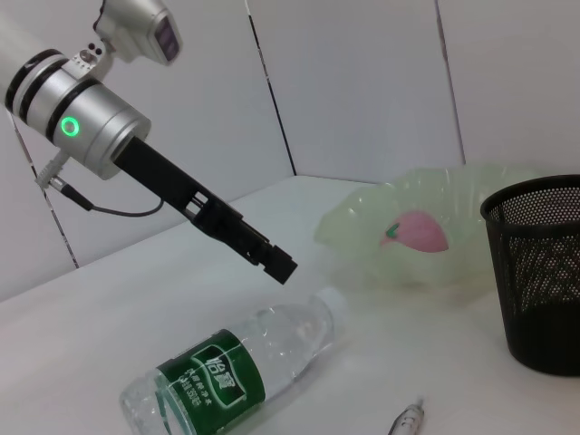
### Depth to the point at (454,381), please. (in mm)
366 mm.

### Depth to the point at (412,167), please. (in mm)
729 mm.

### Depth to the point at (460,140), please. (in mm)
642 mm.

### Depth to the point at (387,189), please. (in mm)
622 mm.

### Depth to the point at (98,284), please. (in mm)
755 mm.

